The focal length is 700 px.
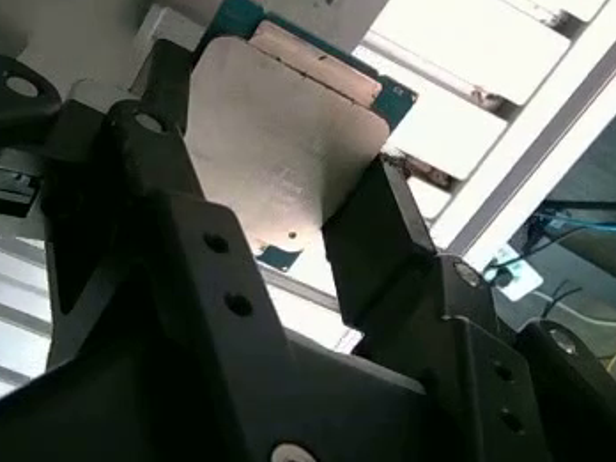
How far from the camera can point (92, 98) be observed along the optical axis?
120mm

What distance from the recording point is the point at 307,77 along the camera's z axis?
13.9 cm

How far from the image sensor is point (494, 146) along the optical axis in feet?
0.989

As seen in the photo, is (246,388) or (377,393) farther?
(377,393)

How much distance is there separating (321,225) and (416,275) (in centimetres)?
3.4

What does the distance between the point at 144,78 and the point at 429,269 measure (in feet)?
0.214

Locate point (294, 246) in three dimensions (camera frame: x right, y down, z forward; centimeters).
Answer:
(-0.3, 0.3, 16.1)

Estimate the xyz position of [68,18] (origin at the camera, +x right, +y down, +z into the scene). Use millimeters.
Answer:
(-89, -78, 246)

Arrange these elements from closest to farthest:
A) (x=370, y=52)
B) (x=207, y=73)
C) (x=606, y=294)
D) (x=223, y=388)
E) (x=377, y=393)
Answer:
(x=223, y=388) < (x=377, y=393) < (x=207, y=73) < (x=370, y=52) < (x=606, y=294)

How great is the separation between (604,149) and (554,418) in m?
1.270

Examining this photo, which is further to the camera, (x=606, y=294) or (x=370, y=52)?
(x=606, y=294)

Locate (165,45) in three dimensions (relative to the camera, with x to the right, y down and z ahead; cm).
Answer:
(-3.0, -3.9, 14.2)

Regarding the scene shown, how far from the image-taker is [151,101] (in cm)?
12.2

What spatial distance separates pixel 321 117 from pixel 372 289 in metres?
0.036

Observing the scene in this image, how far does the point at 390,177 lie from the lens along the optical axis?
148 mm

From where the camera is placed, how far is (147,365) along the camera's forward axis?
0.255 feet

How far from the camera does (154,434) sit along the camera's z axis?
0.071 meters

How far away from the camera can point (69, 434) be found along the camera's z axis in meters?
0.066

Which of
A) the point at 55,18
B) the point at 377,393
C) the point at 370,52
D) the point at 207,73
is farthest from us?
the point at 370,52

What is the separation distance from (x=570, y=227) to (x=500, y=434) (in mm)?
1271

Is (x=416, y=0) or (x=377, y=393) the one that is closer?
(x=377, y=393)

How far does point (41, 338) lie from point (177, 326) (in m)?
0.292

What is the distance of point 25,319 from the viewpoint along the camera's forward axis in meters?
0.336
